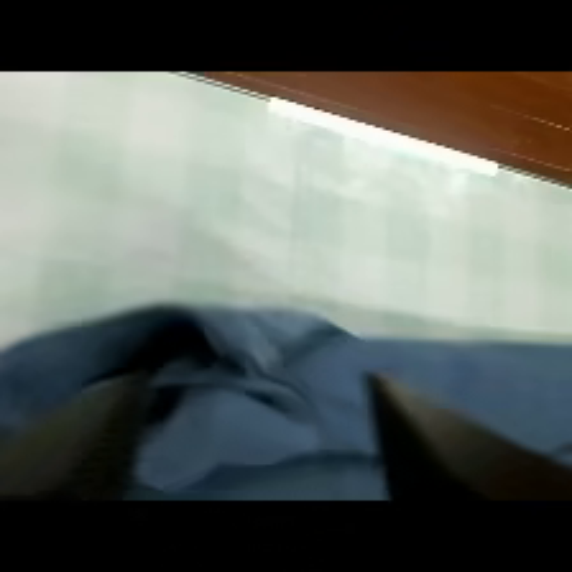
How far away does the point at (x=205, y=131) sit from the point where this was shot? ~0.396 m
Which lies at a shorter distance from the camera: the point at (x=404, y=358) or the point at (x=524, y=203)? The point at (x=404, y=358)
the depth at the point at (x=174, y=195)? ~0.380 m
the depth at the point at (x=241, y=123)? ~0.407 m
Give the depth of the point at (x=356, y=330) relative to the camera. ~0.421 m
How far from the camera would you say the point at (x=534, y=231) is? ~0.506 m
